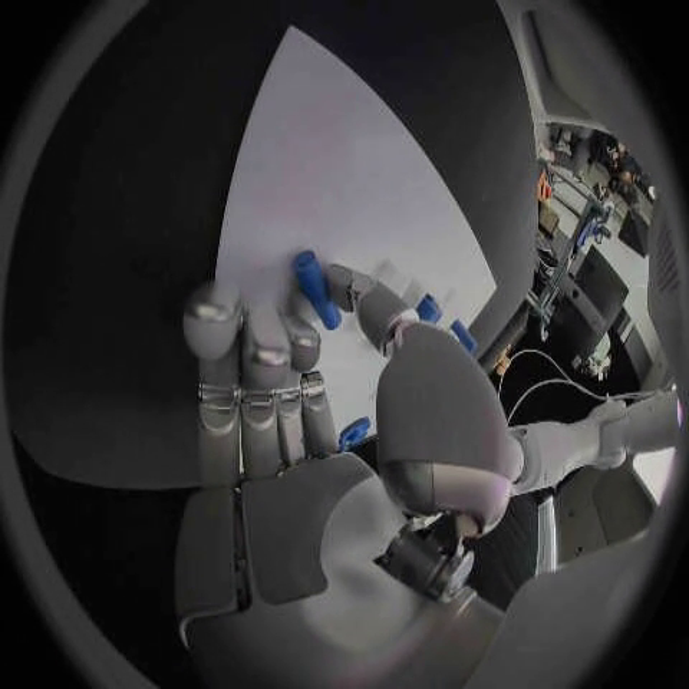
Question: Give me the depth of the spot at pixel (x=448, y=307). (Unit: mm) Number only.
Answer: 229

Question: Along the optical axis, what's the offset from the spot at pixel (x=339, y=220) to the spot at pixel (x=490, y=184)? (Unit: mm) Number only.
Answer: 26

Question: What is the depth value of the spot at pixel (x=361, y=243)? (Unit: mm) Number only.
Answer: 124

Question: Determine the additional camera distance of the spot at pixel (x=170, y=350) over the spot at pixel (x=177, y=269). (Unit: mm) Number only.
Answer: 24

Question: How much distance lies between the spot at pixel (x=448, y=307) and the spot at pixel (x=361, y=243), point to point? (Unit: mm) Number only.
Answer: 167

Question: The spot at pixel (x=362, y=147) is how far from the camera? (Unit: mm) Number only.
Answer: 85

